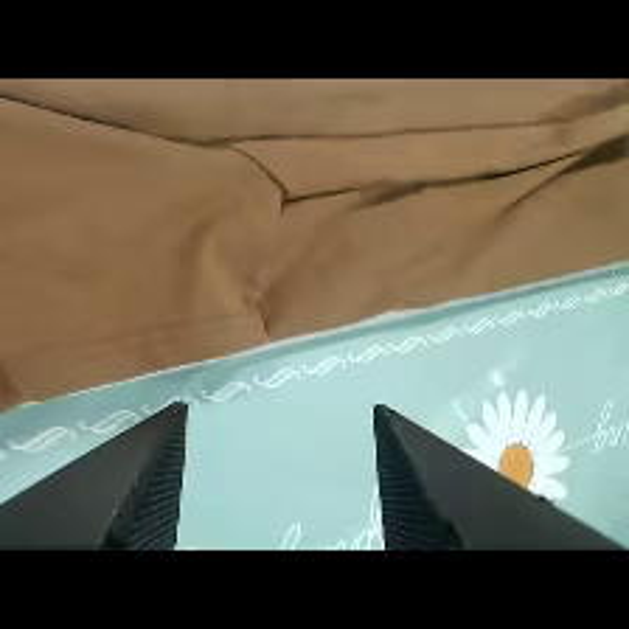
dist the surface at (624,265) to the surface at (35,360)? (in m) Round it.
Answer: 0.49 meters
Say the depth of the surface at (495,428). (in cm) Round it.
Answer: 50 centimeters
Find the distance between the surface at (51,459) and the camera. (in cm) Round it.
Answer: 34 centimeters
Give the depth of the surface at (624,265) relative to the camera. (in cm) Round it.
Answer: 58 centimeters
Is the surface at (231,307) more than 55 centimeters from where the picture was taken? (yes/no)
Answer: No
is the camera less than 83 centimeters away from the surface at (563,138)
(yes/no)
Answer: Yes
